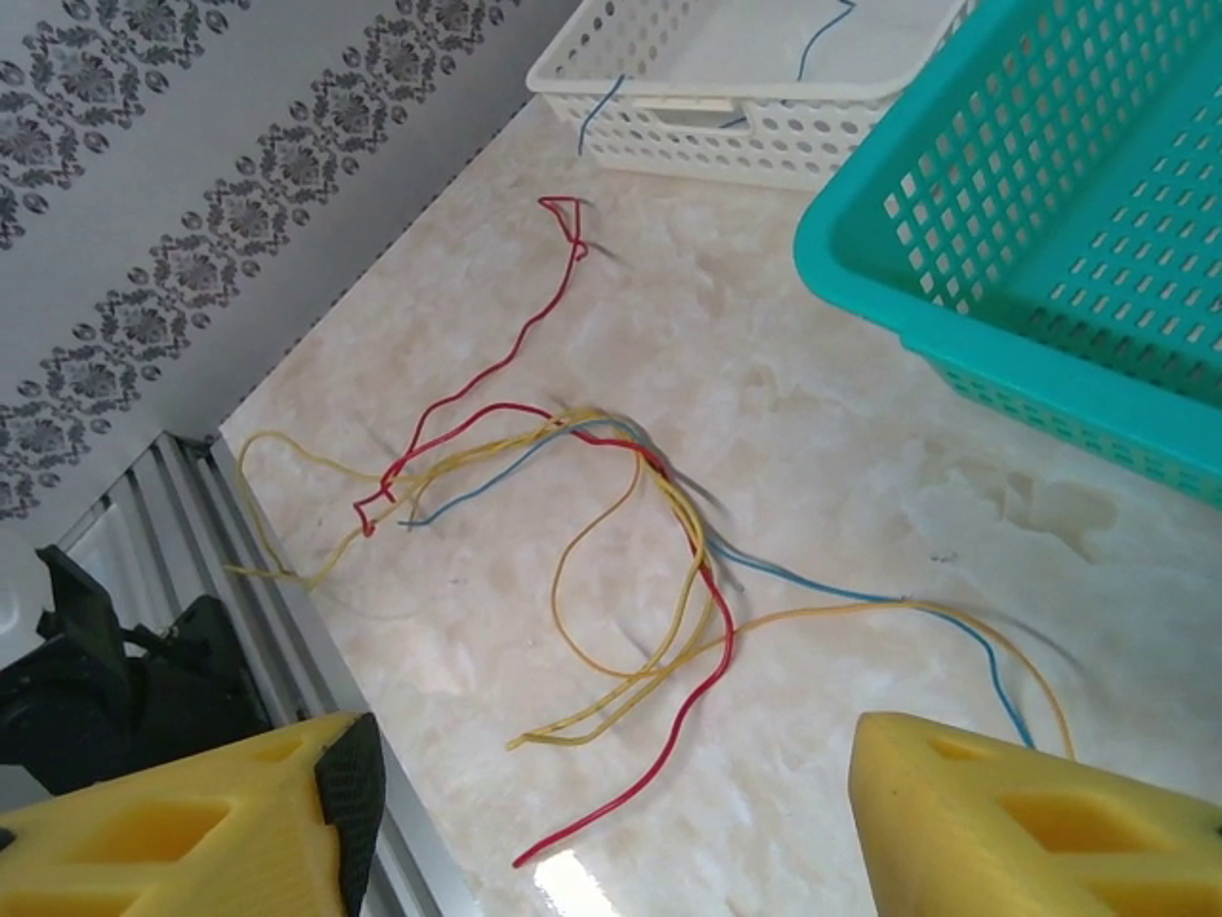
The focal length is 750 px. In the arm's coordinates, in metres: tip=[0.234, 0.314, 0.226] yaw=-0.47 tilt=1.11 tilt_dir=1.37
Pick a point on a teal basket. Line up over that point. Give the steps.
Teal basket: pixel (1024, 220)
Going straight down, the gripper lands at: (904, 883)
Gap right in the picture ≈ 0.108 m
Gap up in the picture ≈ 0.243 m
Picture right, in the arm's axes = (cos(yaw), sin(yaw)) = (cos(-0.47), sin(-0.47)) = (0.892, -0.453)
Picture up, in the arm's axes = (-sin(yaw), cos(yaw)) = (0.453, 0.892)
Move = gap right × picture right + gap up × picture up = 0.108 × (0.892, -0.453) + 0.243 × (0.453, 0.892) = (0.206, 0.168) m
Goal = tip + move = (0.234, 0.314) + (0.206, 0.168) = (0.440, 0.482) m
Length of the move = √(0.206² + 0.168²) = 0.266 m
Lined up before the move (within 0.02 m)? 0.266 ≥ 0.02, so no
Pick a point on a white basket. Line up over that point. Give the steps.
White basket: pixel (711, 104)
Going straight down, the gripper lands at: (904, 883)
Gap right in the picture ≈ -0.008 m
Gap up in the picture ≈ 0.342 m
Picture right, in the arm's axes = (cos(yaw), sin(yaw)) = (cos(-0.47), sin(-0.47)) = (0.892, -0.453)
Picture up, in the arm's axes = (-sin(yaw), cos(yaw)) = (0.453, 0.892)
Move = gap right × picture right + gap up × picture up = -0.008 × (0.892, -0.453) + 0.342 × (0.453, 0.892) = (0.148, 0.309) m
Goal = tip + move = (0.234, 0.314) + (0.148, 0.309) = (0.382, 0.623) m
Length of the move = √(0.148² + 0.309²) = 0.343 m
Lined up before the move (within 0.02 m)? 0.343 ≥ 0.02, so no
